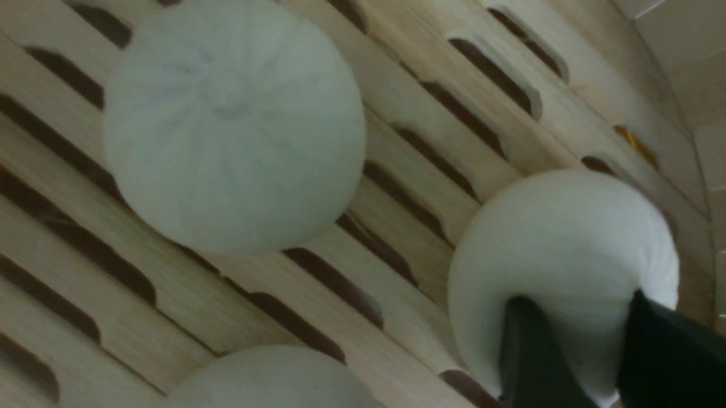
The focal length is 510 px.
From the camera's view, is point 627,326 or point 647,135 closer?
point 627,326

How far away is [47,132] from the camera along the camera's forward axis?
12.5 centimetres

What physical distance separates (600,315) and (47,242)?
0.125m

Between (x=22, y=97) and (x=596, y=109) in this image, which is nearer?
(x=22, y=97)

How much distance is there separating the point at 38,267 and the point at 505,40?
0.135 meters

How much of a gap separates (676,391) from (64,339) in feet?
0.424

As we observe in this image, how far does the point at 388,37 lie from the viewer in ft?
0.486

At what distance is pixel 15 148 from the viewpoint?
4.83 inches

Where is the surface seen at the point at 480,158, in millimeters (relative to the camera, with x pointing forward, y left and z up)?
(135, -28, 14)

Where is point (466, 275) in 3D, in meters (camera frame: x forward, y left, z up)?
(0.115, -0.021, -0.014)

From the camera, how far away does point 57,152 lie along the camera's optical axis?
125 mm

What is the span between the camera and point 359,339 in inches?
5.15

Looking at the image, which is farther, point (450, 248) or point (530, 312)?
point (450, 248)

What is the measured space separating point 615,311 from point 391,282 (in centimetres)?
5.2

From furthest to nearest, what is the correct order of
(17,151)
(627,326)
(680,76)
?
(680,76), (17,151), (627,326)

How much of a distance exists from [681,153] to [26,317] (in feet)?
0.584

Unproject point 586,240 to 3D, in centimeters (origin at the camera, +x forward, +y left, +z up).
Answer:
(10.2, -4.2, -0.5)

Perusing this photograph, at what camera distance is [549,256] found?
0.103m

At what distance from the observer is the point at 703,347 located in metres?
0.085

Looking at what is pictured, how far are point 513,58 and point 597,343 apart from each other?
0.083m

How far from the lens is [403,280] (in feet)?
0.428

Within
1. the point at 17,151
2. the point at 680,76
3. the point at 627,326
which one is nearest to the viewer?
the point at 627,326

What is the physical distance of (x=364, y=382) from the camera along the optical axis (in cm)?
12.8
